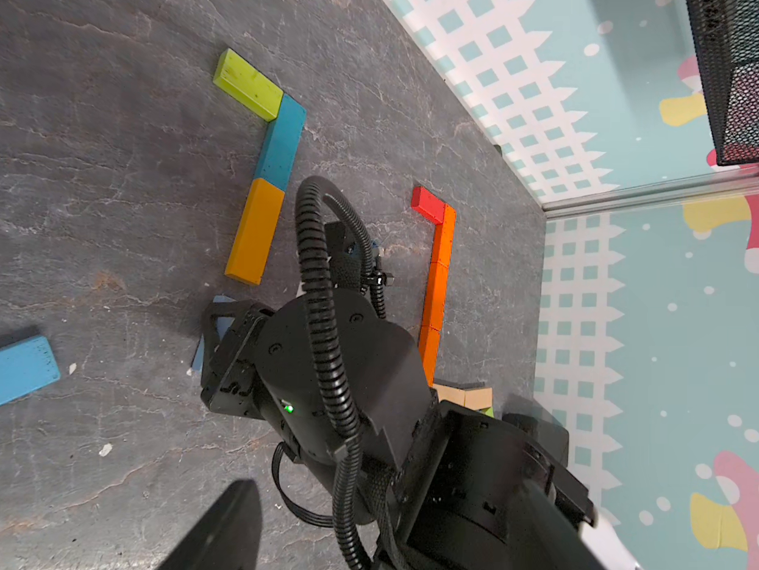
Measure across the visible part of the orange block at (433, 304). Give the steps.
Real size ~ 8.8 cm
Edge pixels: (431, 327), (438, 263)
Apparent size = sqrt((438 - 431)**2 + (327 - 263)**2) = 64 px
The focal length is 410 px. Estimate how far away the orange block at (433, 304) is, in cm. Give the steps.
Depth = focal length * real size / apparent size = 410 * 8.8 / 64 = 56.4 cm
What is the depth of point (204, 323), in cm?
33.5
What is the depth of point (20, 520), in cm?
25.5
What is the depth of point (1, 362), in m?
0.243
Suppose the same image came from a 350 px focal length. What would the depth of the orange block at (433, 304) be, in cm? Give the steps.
Depth = focal length * real size / apparent size = 350 * 8.8 / 64 = 48.1 cm
